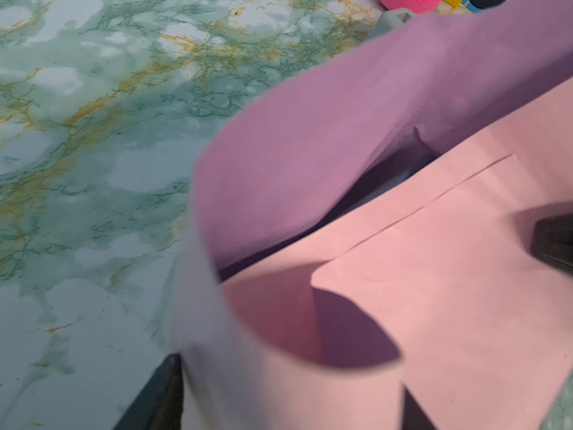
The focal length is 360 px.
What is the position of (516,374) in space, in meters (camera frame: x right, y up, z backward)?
(0.076, -0.048, -0.131)

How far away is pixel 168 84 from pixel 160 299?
0.168m

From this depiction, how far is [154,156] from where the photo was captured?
0.844 ft

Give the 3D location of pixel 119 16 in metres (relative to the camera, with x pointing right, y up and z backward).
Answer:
(-0.154, 0.171, -0.307)

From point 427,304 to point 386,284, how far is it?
0.016m

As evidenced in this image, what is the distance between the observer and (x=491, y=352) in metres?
0.129

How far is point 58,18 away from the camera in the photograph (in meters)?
0.283

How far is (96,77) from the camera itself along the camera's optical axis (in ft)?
0.886

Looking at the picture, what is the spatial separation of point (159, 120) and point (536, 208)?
243mm

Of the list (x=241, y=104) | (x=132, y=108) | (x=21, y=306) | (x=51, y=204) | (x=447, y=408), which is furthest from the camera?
(x=241, y=104)

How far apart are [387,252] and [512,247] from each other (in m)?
0.052

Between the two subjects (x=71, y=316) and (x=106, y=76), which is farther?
(x=106, y=76)

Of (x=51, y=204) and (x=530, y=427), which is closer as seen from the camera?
(x=530, y=427)

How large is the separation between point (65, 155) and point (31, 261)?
0.070 metres

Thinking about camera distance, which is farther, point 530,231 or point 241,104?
point 241,104

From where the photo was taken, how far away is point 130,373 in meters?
0.198

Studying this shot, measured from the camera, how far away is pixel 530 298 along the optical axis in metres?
0.138

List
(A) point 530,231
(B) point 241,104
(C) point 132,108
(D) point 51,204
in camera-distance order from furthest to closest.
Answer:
(B) point 241,104
(C) point 132,108
(D) point 51,204
(A) point 530,231

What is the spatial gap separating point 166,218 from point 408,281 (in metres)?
0.169

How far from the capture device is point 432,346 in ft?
0.400

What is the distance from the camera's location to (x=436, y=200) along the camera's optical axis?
0.411ft

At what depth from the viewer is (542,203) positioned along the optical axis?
13.8cm

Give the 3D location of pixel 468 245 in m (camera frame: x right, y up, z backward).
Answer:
(0.063, -0.009, -0.131)
